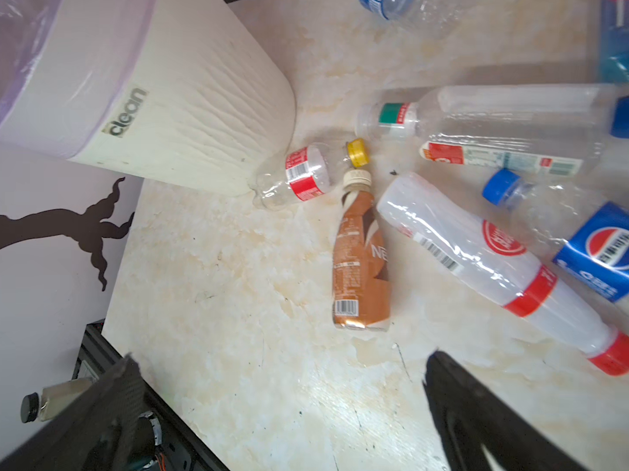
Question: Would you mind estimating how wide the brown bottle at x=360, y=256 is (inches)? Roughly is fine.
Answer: It measures about 2 in.

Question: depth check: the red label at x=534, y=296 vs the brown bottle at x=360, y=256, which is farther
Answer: The brown bottle is further away.

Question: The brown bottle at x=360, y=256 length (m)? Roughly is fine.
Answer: Estimated 0.16 m.

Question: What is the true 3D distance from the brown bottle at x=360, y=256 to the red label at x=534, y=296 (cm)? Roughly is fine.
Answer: 14 cm

